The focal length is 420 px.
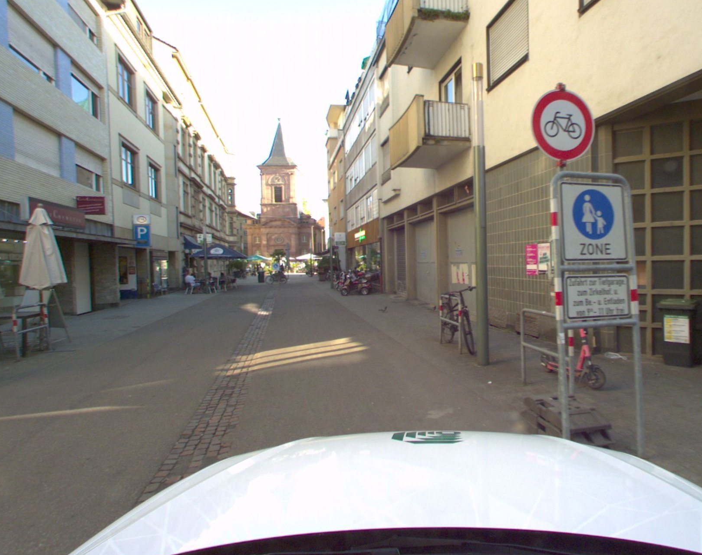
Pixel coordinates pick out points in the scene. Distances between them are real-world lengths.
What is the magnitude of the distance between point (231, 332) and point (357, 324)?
3.04 meters

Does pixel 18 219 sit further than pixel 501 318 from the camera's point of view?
Yes

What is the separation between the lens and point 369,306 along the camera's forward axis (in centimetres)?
1597

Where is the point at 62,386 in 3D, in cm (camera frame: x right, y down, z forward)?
(-378, 144, 645)

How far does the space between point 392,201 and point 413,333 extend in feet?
34.0

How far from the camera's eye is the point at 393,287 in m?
20.5

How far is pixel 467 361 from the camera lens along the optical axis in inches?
250

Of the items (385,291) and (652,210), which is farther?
(385,291)

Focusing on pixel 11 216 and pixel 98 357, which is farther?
pixel 11 216

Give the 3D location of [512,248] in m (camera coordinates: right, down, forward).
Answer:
(3.49, -0.62, 8.57)

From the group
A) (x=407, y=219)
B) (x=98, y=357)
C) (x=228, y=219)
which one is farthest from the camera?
(x=228, y=219)

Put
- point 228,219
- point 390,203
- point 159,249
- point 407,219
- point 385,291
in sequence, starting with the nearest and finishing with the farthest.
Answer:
point 407,219
point 390,203
point 385,291
point 159,249
point 228,219

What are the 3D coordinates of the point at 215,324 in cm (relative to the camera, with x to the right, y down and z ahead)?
(-365, 129, 1268)

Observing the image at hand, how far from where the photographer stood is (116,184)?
19.9 metres

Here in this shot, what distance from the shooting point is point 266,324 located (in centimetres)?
1238

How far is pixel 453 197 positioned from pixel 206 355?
7829 millimetres

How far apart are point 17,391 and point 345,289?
51.3 feet

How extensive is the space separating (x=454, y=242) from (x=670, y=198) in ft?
24.7

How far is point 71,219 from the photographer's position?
1378 cm

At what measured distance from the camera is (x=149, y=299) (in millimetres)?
23120

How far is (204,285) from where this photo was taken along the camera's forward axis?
26531 mm

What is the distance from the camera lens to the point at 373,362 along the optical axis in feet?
22.4

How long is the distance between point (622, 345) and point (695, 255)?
5.57 ft
